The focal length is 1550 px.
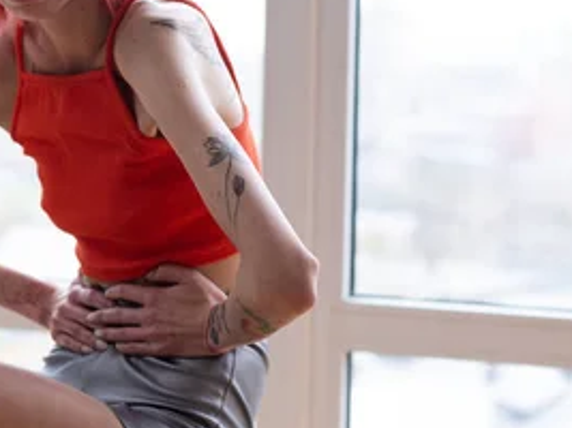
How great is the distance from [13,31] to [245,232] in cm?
48

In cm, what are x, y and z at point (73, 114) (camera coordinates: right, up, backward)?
(-24, 11, -177)

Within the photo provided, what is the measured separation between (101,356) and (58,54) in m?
0.36

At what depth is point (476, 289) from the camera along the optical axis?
2342 mm

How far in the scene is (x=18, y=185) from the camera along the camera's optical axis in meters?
2.59

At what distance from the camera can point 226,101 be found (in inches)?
69.6

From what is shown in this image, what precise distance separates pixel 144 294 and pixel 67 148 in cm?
19

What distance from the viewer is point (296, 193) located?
93.4 inches

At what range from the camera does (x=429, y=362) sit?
7.73 feet

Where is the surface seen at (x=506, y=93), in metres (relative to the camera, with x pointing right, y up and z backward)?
(0.33, 0.18, -2.30)

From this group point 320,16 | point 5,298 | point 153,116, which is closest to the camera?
point 153,116

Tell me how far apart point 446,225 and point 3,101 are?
0.73 m

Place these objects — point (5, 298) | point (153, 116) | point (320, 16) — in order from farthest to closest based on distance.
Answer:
1. point (320, 16)
2. point (5, 298)
3. point (153, 116)

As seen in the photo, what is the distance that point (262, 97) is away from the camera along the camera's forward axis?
7.92 feet

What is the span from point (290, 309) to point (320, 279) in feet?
2.50

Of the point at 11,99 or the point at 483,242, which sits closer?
the point at 11,99

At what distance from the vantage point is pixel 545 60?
2278 millimetres

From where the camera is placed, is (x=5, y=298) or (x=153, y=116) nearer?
(x=153, y=116)

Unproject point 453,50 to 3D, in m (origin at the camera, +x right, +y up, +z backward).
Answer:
(0.25, 0.25, -2.32)

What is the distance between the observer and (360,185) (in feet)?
7.82

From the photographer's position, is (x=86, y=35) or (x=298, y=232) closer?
(x=86, y=35)

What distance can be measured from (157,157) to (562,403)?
845 millimetres

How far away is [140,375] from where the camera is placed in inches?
68.4
